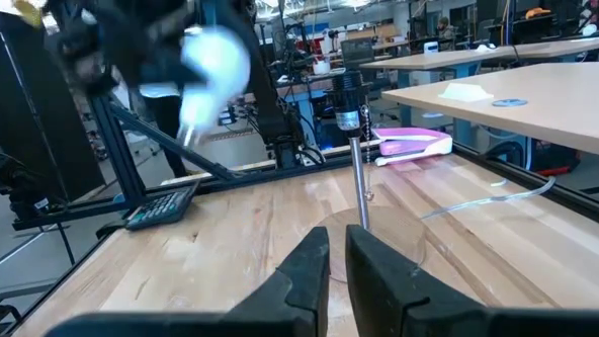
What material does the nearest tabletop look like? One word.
wood
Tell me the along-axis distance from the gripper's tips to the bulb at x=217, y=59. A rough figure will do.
170 mm
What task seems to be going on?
putting a bulb in a lamp
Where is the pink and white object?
It is on the near table, behind and to the right of the upright metal pole.
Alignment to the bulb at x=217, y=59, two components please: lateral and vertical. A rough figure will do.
Left 80 mm; up 57 mm
